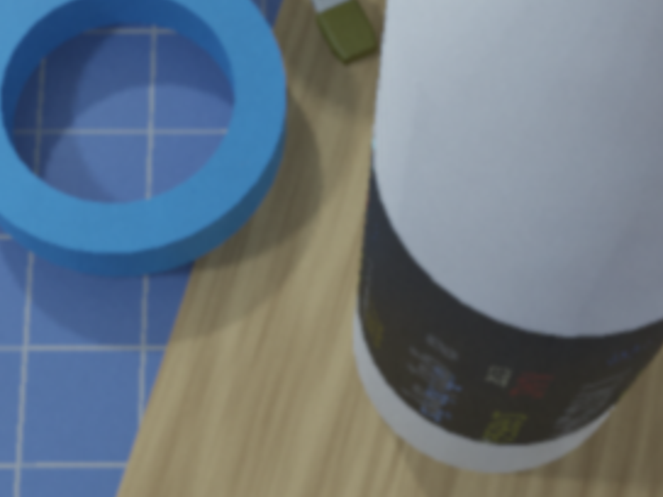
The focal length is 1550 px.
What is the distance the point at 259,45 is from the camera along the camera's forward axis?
50.3 centimetres

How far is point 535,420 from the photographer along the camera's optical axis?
414 millimetres

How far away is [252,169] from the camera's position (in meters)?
0.49

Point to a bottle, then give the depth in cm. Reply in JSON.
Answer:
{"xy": [613, 49], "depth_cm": 24.3}

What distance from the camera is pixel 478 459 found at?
0.47 metres

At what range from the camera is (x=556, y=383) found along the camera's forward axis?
377 mm

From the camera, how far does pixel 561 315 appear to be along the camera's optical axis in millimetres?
324

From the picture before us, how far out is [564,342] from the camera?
1.120 ft

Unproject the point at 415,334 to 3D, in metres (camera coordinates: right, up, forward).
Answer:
(0.021, -0.021, 0.385)

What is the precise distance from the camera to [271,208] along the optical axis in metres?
0.51
